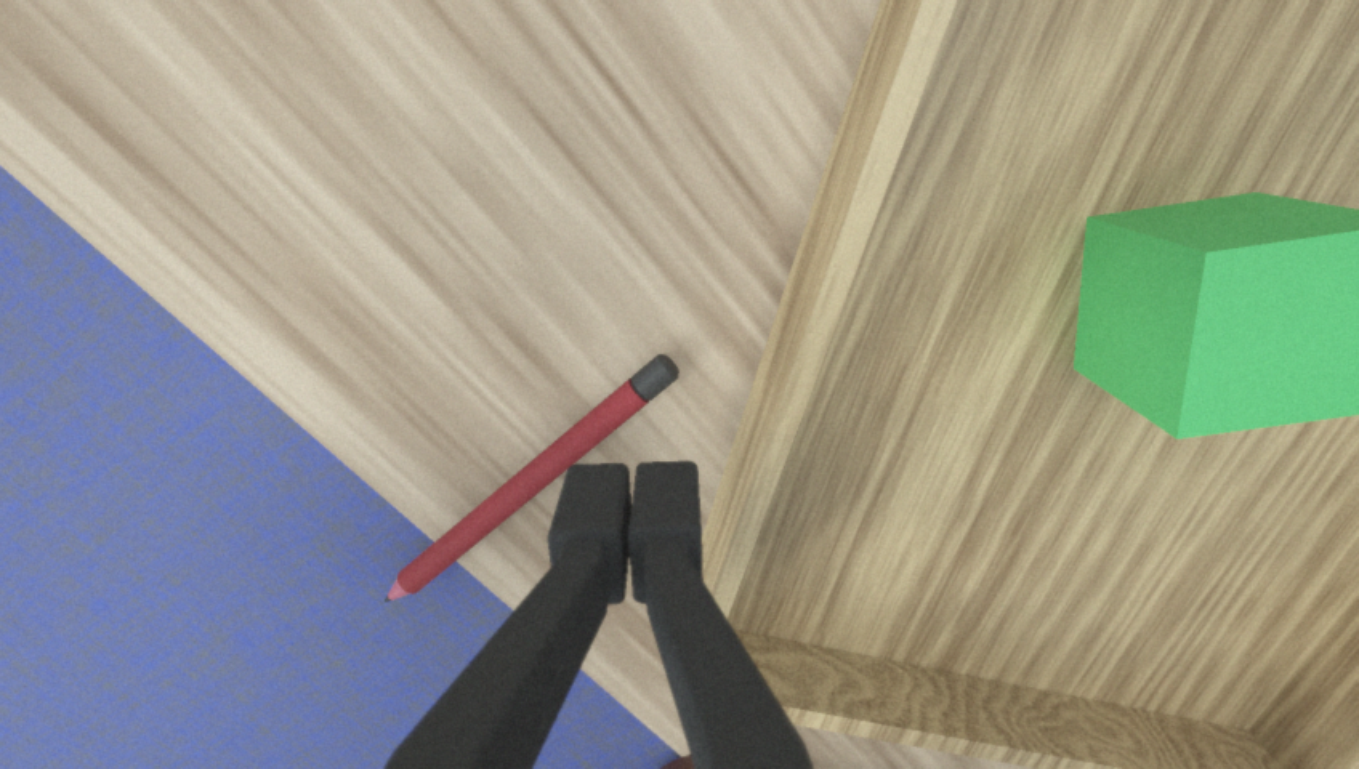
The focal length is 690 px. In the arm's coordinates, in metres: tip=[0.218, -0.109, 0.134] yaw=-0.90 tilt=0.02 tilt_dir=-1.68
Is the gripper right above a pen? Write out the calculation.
Pen: at (537, 475)
Where the gripper would land: (641, 404)
Offset right in the picture ≈ -0.024 m
Offset up in the picture ≈ -0.014 m
Picture right, in the arm's axes = (cos(yaw), sin(yaw)) = (cos(-0.90), sin(-0.90)) = (0.622, -0.783)
Picture up, in the arm's axes = (-sin(yaw), cos(yaw)) = (0.783, 0.622)
Move = offset right * picture right + offset up * picture up = -0.024 * (0.622, -0.783) + (-0.014) * (0.783, 0.622) = (-0.026, 0.010) m
Target = tip + move = (0.218, -0.109) + (-0.026, 0.010) = (0.192, -0.099) m
Length of the move = sqrt((-0.026)^2 + 0.010^2) = 0.028 m
Lined up (within 0.02 m)? 0.028 >= 0.02, so no
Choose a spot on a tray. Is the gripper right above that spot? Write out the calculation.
Tray: at (978, 438)
Where the gripper would land: (641, 404)
Offset right in the picture ≈ 0.080 m
Offset up in the picture ≈ -0.010 m
Picture right, in the arm's axes = (cos(yaw), sin(yaw)) = (cos(-0.90), sin(-0.90)) = (0.622, -0.783)
Picture up, in the arm's axes = (-sin(yaw), cos(yaw)) = (0.783, 0.622)
Move = offset right * picture right + offset up * picture up = 0.080 * (0.622, -0.783) + (-0.010) * (0.783, 0.622) = (0.042, -0.069) m
Target = tip + move = (0.218, -0.109) + (0.042, -0.069) = (0.260, -0.178) m
Length of the move = sqrt(0.042^2 + (-0.069)^2) = 0.081 m
Lined up (within 0.02 m)? 0.081 >= 0.02, so no
